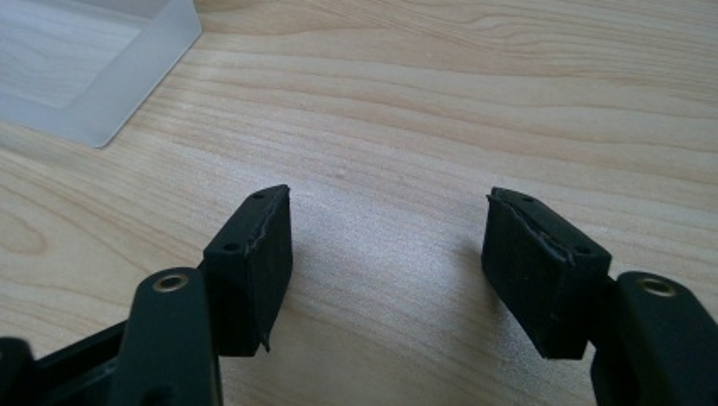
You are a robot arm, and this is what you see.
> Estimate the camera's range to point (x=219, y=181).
4.7 inches.
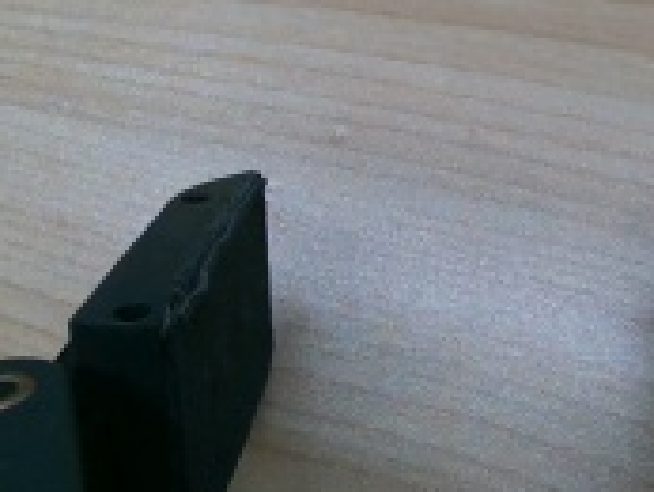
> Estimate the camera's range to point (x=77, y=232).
4.7 inches.
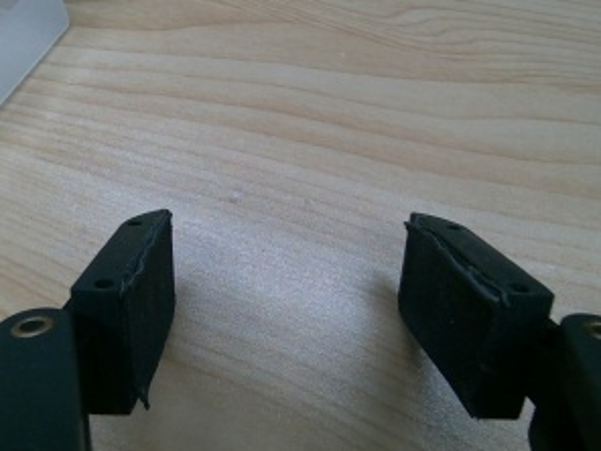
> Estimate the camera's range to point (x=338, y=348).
4.0 inches.
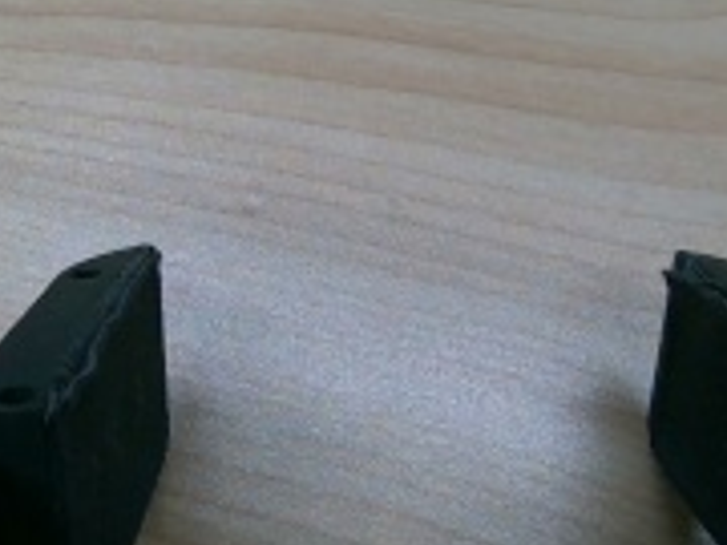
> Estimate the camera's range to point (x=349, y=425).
4.2 inches.
